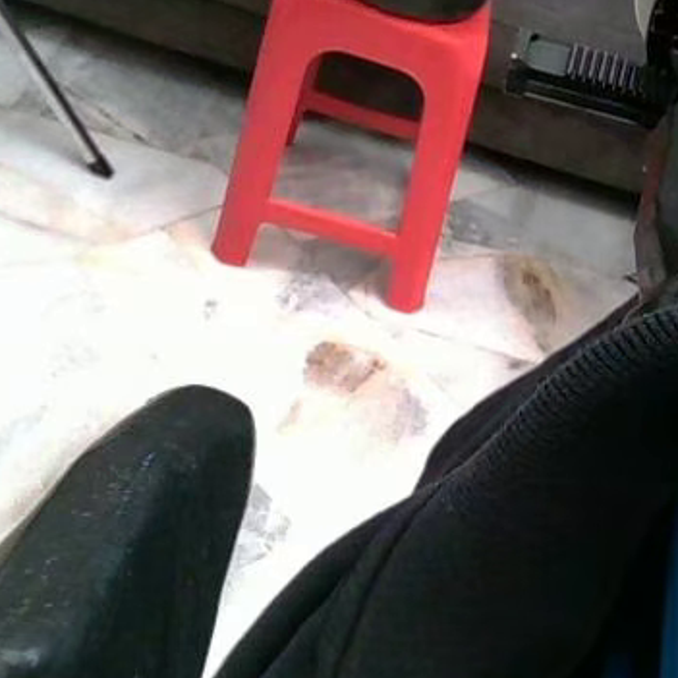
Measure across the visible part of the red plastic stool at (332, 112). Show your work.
Actual size ~ 29.4 cm
Endpoints: (251, 92), (462, 146)
Apparent size = sqrt((462 - 251)**2 + (146 - 92)**2) = 218 px
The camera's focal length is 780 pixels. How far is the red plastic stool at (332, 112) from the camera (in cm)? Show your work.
Distance = focal length * actual size / apparent size = 780 * 29.4 / 218 = 105.2 cm
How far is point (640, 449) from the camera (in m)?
0.10
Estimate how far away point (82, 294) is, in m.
1.06
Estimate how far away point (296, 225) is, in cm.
115.0
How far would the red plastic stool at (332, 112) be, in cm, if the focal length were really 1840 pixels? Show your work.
Distance = focal length * actual size / apparent size = 1840 * 29.4 / 218 = 248.1 cm
